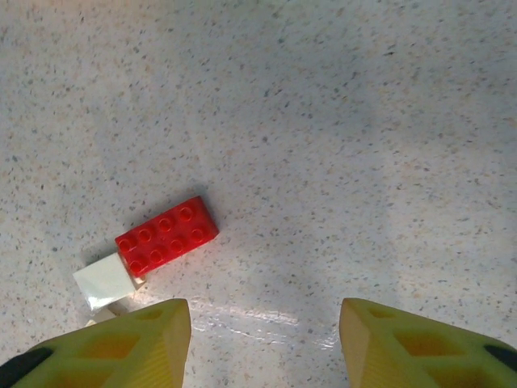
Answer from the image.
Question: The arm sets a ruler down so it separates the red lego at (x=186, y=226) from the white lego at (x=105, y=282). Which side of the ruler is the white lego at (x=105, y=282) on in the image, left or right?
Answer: left

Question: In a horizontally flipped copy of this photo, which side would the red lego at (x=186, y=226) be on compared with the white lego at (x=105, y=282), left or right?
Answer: left

